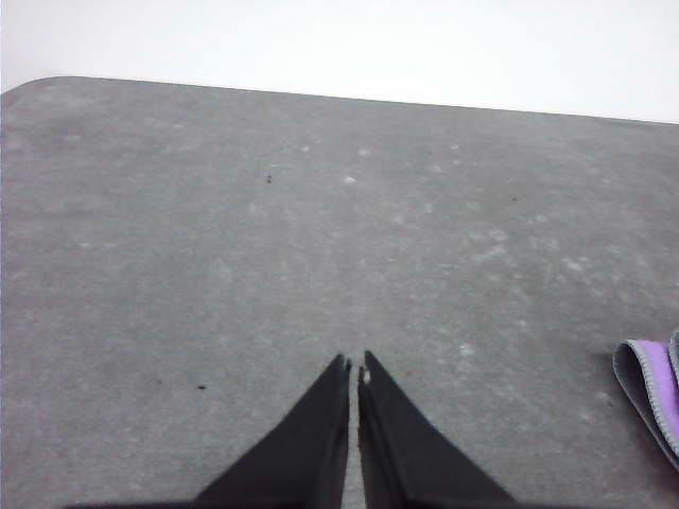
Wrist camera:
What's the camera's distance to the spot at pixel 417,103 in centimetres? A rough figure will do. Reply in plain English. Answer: The spot at pixel 417,103 sits about 71 cm away.
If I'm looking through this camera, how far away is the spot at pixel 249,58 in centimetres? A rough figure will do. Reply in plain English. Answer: The camera is 66 cm from the spot at pixel 249,58.
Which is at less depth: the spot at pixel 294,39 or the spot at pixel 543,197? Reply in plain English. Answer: The spot at pixel 543,197 is nearer.
